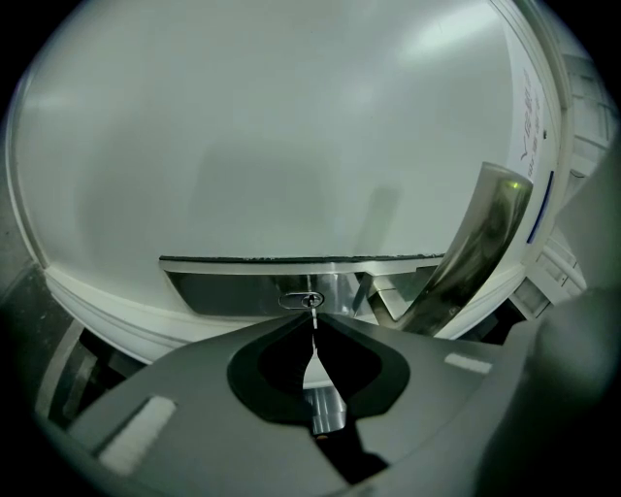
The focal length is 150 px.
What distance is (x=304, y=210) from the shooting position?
89 millimetres

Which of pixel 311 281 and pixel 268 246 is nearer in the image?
pixel 268 246

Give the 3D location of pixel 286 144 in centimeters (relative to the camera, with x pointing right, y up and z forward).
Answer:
(-1.4, 5.4, 6.8)

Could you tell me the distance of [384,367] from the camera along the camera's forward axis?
4.6 centimetres

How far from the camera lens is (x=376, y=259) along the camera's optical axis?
0.379ft

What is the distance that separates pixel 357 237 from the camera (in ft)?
0.347

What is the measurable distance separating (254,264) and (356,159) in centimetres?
9.5

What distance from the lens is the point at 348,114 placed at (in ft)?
0.204

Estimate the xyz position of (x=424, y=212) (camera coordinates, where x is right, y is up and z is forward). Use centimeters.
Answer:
(9.3, 2.8, 10.2)

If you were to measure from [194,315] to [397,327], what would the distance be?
20.6cm

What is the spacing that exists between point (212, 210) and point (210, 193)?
1.0 centimetres

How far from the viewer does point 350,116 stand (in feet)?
0.207

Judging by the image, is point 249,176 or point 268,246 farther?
point 268,246

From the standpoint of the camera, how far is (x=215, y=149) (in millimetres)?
62

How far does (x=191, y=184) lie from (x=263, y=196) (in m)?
0.045

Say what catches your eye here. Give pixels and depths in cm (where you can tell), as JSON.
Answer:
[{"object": "thin silver key", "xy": [314, 318]}, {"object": "oval keyhole", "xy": [302, 300], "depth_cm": 12.3}]

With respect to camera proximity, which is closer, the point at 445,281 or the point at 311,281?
the point at 445,281

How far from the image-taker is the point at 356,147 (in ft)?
0.238
